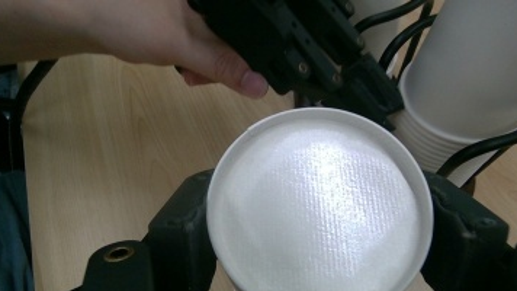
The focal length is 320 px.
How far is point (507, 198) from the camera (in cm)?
26.9
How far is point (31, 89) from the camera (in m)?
0.332
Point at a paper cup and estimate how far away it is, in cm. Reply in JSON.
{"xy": [320, 211], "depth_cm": 7.8}
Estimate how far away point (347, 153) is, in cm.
8.4
